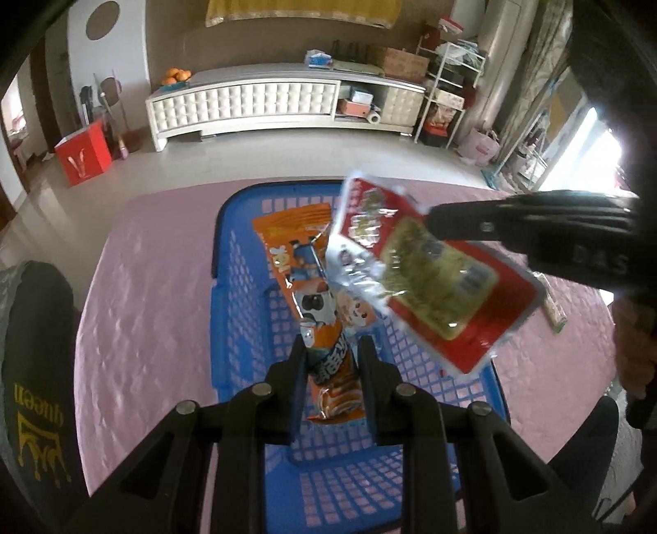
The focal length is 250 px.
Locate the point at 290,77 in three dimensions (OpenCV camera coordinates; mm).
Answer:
(-236, -1082, 1043)

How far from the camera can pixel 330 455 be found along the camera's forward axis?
0.202 meters

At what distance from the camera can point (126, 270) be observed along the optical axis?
0.268 m

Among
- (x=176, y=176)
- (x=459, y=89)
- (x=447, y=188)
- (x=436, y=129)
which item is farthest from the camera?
(x=436, y=129)

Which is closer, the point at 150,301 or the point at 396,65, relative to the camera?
the point at 150,301

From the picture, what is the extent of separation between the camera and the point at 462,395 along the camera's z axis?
0.547ft

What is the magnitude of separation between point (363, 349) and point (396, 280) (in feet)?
0.165

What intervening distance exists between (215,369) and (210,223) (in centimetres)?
27.3

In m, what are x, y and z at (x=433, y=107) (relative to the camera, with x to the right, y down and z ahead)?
(0.662, -1.119, 1.306)

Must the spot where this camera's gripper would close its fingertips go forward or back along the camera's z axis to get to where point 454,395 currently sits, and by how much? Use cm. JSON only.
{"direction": "forward", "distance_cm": 4.5}

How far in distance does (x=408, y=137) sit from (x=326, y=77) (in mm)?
757

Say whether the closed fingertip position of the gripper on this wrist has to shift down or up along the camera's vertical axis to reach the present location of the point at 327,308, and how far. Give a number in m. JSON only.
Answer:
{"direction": "up", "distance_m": 0.020}

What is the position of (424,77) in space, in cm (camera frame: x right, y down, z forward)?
(59.3, -129.0, 118.5)

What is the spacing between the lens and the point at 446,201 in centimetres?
45.4

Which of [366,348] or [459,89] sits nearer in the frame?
[366,348]

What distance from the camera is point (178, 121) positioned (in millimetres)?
1053

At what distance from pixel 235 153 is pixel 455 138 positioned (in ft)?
5.013

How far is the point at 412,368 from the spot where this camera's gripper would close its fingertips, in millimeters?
135

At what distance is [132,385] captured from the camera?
19.6 centimetres

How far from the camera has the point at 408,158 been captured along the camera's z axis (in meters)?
1.386

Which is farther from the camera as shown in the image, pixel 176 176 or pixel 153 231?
pixel 176 176

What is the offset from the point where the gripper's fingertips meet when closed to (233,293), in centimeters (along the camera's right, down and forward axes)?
(-7.2, -2.2, 4.2)

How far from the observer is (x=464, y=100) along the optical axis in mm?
1222

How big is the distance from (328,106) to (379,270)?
1508 millimetres

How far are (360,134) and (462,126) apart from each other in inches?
30.98

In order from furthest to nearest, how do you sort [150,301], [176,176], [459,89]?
[459,89]
[176,176]
[150,301]

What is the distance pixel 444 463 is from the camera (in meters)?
0.046
